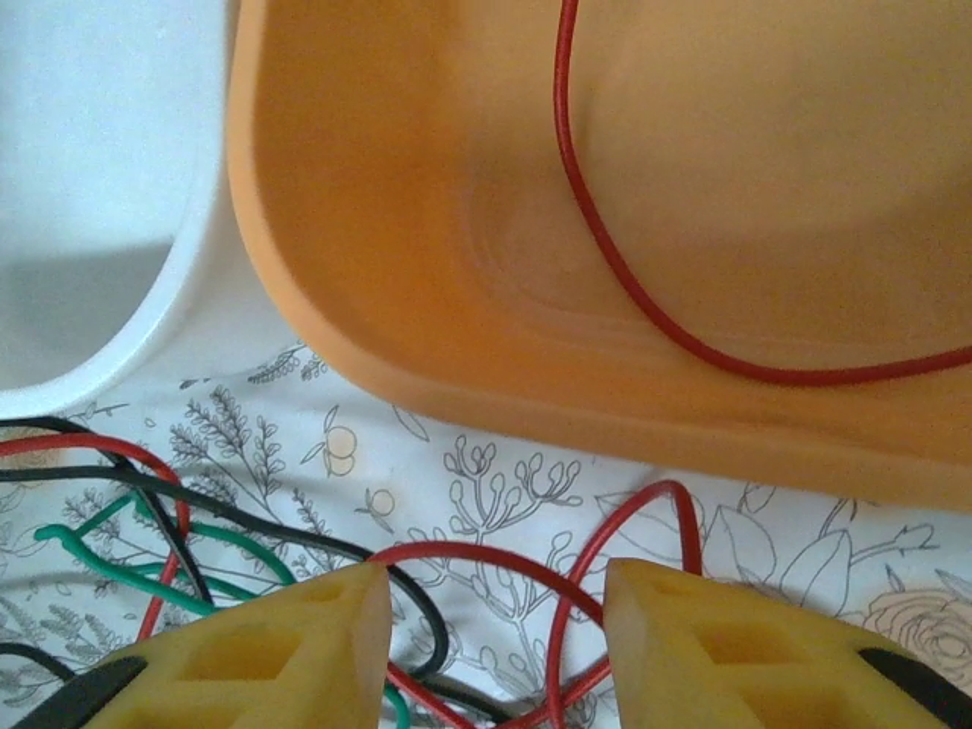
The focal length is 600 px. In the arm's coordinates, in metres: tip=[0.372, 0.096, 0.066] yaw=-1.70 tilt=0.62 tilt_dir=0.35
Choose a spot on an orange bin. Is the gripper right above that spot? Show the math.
Orange bin: at (456, 304)
Where the gripper would land: (564, 532)
Gap right in the picture ~ -0.021 m
Gap up in the picture ~ 0.055 m
Picture right, in the arm's axes = (cos(yaw), sin(yaw)) = (cos(-1.70), sin(-1.70)) = (-0.129, -0.992)
Picture up, in the arm's axes = (-sin(yaw), cos(yaw)) = (0.992, -0.129)
Move = gap right * picture right + gap up * picture up = -0.021 * (-0.129, -0.992) + 0.055 * (0.992, -0.129) = (0.057, 0.014) m
Target = tip + move = (0.372, 0.096) + (0.057, 0.014) = (0.429, 0.110) m
Distance to move = sqrt(0.057**2 + 0.014**2) = 0.059 m
Lined up (within 0.02 m)? 0.059 >= 0.02, so no
